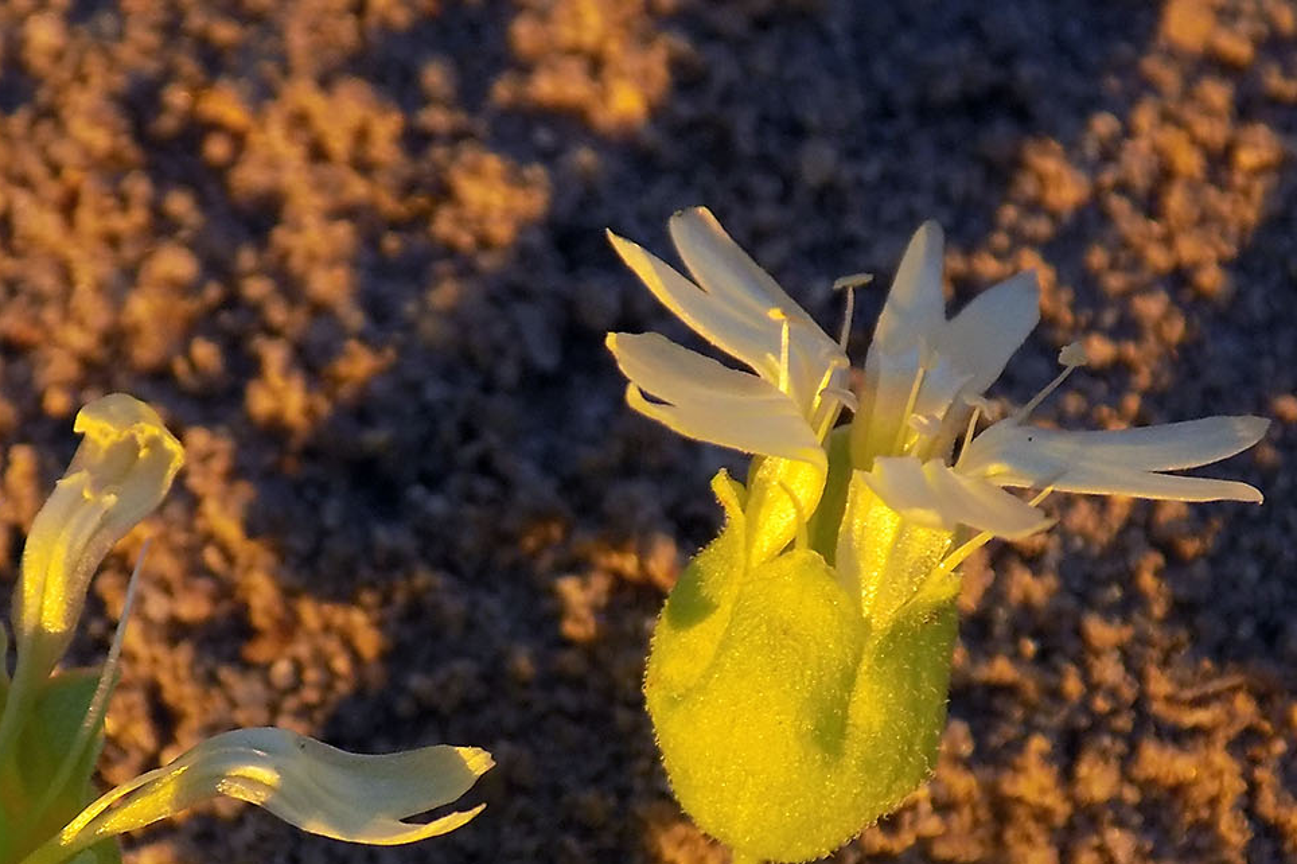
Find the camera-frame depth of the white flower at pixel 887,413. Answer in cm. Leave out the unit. 11.4
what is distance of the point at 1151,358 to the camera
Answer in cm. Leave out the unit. 13.7
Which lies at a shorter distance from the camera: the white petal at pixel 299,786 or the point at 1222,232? white petal at pixel 299,786
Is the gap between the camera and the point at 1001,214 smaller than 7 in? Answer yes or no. yes
